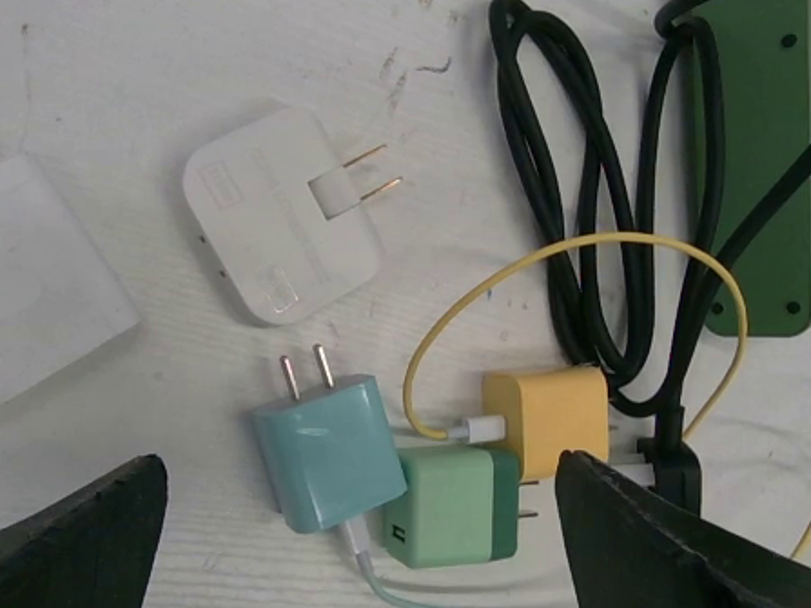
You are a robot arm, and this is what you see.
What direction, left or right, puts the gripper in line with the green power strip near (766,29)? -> Easy: right.
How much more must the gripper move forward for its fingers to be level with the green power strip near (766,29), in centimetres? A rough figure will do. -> 21 cm forward.
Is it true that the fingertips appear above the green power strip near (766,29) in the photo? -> No.
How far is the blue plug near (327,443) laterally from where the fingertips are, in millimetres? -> Roughly 16 mm left for the blue plug near (327,443).
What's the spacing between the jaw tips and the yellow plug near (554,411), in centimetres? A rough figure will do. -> roughly 14 cm
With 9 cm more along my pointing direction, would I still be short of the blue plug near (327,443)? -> no
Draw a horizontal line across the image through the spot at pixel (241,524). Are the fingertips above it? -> Yes.
